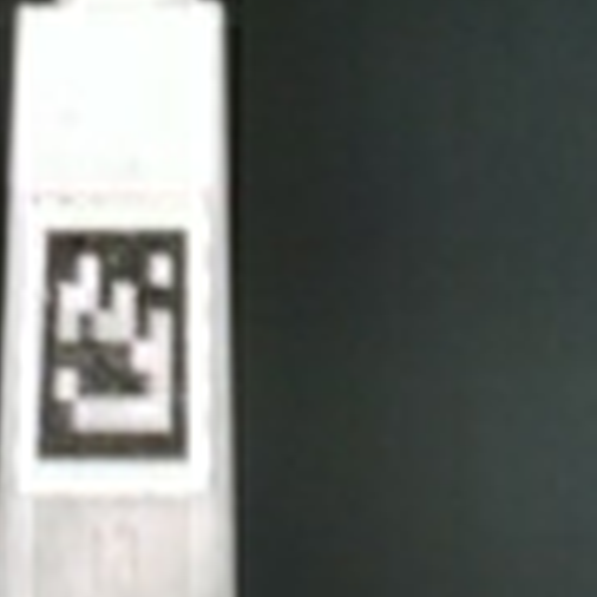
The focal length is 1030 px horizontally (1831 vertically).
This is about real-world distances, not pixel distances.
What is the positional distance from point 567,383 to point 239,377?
51 millimetres

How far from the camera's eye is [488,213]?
7.08 inches

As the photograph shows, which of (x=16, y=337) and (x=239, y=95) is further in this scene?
(x=239, y=95)

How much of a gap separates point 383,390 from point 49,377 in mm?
58

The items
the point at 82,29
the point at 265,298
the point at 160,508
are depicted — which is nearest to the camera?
the point at 160,508

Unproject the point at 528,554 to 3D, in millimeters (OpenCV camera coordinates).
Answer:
(34, 22, 162)

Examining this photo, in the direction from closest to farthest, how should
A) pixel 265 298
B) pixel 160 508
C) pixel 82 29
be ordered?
pixel 160 508 < pixel 82 29 < pixel 265 298

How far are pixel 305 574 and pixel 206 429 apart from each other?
3.2 cm

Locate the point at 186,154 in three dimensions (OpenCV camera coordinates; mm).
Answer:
(-15, -11, 144)

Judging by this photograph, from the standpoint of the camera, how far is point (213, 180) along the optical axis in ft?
0.470

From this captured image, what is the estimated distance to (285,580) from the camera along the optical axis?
0.516ft

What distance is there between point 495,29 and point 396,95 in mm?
20

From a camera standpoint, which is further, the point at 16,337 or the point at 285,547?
the point at 285,547

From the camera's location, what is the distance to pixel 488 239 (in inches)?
7.02

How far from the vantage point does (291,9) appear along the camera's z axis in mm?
190

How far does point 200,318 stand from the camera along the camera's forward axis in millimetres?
137

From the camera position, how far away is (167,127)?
0.145 m

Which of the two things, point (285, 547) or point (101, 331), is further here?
point (285, 547)

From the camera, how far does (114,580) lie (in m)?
0.126

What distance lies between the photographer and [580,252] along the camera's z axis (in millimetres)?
179

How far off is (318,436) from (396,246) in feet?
0.080

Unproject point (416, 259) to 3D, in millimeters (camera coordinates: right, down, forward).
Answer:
(19, -4, 176)

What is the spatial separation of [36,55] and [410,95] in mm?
69
